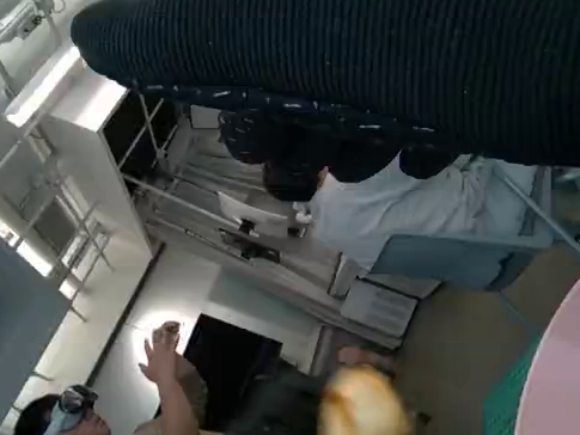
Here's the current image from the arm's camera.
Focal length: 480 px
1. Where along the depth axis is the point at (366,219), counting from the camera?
I'd estimate 135.4 centimeters.
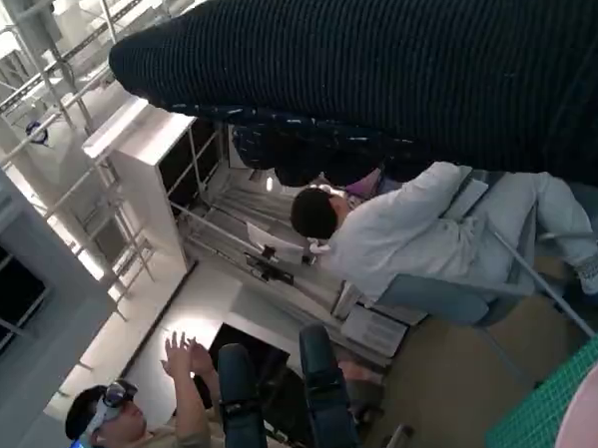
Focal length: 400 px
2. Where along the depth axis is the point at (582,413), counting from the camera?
I'd estimate 27.9 centimeters.
